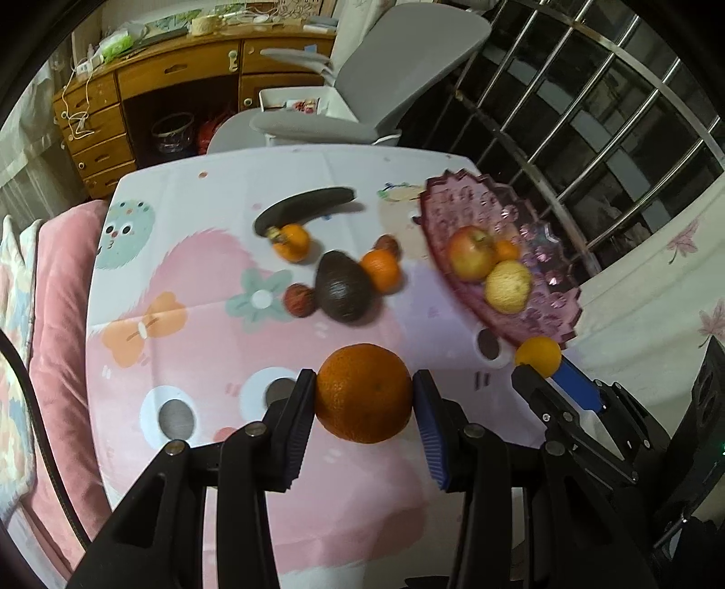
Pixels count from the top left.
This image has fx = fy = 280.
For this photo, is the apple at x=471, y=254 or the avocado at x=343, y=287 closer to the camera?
The avocado is in front.
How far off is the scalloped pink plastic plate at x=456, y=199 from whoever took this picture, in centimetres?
It's roughly 36.2cm from the lens.
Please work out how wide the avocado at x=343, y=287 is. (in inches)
Roughly 2.3in.
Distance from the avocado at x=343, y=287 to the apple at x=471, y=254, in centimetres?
Around 15.9cm.
